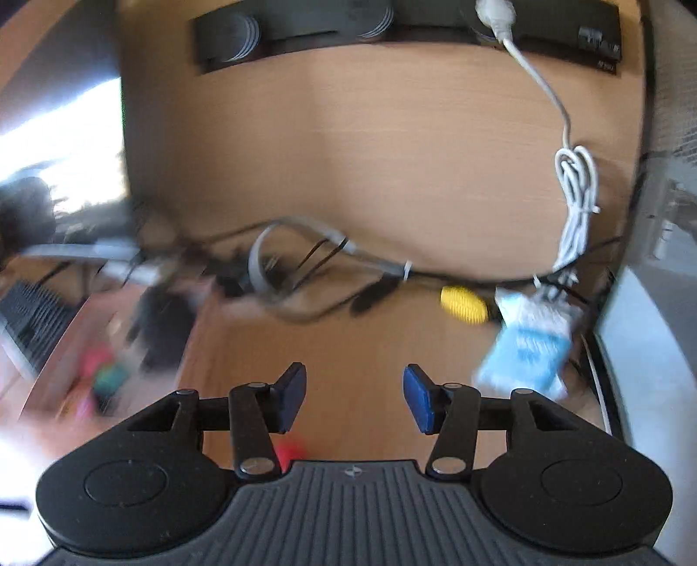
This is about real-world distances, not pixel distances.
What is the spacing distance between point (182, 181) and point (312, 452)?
411 mm

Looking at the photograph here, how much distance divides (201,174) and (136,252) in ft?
0.488

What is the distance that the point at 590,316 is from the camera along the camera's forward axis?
0.927ft

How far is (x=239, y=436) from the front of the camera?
0.063m

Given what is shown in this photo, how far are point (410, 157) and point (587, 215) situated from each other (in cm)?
19.7

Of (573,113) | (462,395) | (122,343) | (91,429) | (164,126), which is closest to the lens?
(462,395)

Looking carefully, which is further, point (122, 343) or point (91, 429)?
point (122, 343)

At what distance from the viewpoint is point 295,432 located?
0.806 ft

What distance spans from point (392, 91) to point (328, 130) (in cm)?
8.4

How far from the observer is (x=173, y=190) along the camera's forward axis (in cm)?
42.7

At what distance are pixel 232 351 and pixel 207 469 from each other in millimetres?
295

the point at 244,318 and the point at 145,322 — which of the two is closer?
the point at 145,322

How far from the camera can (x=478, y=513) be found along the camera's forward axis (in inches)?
1.62

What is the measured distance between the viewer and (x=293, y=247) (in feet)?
1.390

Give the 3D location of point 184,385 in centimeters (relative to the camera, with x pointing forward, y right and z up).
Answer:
(22.1, -13.2, -7.0)

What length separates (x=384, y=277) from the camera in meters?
0.390

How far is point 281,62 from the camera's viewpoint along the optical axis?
0.953 ft

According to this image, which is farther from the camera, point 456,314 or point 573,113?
point 456,314

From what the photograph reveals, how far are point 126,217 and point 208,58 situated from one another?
0.222 meters

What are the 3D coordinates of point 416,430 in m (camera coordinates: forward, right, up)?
(0.241, 0.049, -0.108)

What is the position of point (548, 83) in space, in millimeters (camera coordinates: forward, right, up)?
(225, 188, 207)

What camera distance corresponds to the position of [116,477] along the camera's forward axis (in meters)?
0.041

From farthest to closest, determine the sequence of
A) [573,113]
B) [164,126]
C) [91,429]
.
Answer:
[164,126] → [573,113] → [91,429]
